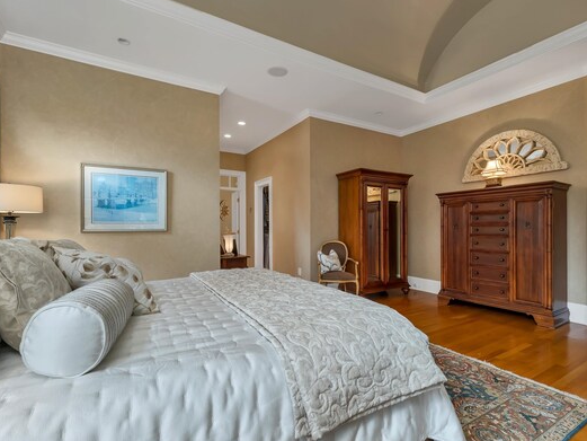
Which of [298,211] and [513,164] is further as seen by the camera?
[298,211]

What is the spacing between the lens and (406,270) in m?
4.75

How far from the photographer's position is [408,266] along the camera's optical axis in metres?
5.25

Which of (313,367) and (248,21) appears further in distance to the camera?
(248,21)

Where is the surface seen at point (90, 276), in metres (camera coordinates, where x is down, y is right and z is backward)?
(0.26, -0.93, -1.40)

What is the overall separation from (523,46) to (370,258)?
3.08m

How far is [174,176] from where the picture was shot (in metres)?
3.62

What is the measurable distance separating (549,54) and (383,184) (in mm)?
2305

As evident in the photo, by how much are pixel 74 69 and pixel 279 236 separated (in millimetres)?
3609

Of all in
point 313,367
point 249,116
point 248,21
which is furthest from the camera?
point 249,116

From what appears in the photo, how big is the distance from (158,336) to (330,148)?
4.13 metres

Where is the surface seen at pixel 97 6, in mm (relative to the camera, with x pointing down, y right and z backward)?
(-1765, -1614, -2547)

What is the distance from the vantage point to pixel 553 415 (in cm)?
170

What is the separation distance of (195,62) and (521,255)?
4.21 metres

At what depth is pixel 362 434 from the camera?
3.71 feet

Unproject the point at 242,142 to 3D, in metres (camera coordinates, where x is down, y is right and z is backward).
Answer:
(-1.62, -1.05, -6.37)

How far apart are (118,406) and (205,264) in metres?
3.04

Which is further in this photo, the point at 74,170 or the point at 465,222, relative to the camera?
the point at 465,222

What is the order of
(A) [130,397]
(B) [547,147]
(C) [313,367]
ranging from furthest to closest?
(B) [547,147]
(C) [313,367]
(A) [130,397]

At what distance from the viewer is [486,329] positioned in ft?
10.1

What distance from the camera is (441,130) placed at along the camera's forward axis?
4817 mm

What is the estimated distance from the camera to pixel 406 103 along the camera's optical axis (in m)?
4.32

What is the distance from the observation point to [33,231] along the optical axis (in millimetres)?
3005
